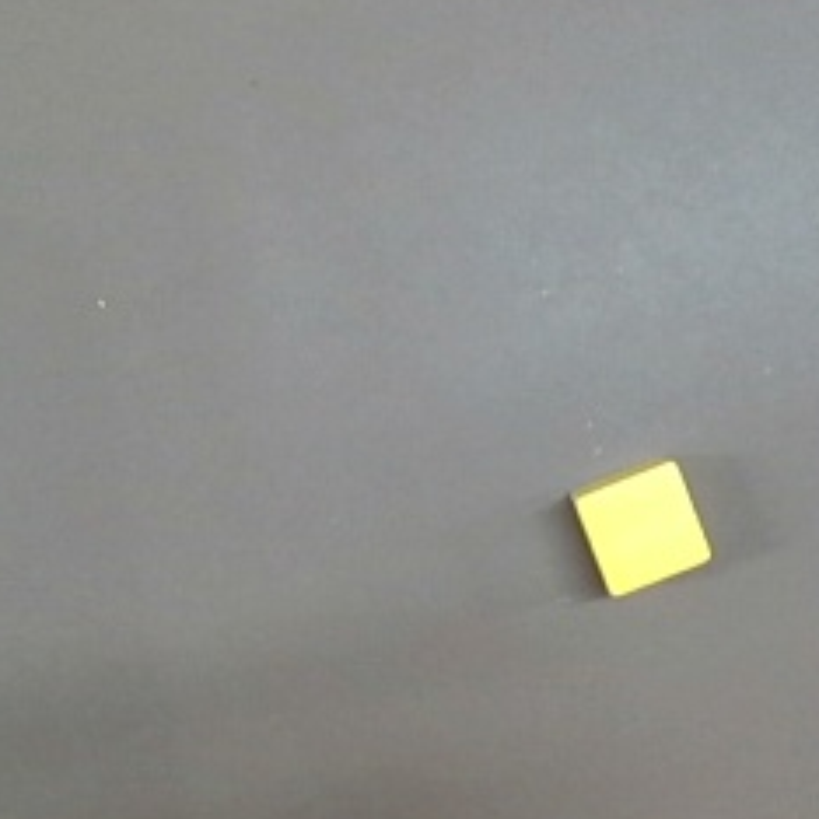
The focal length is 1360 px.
To fit around the block, the fingers should spread six centimetres.
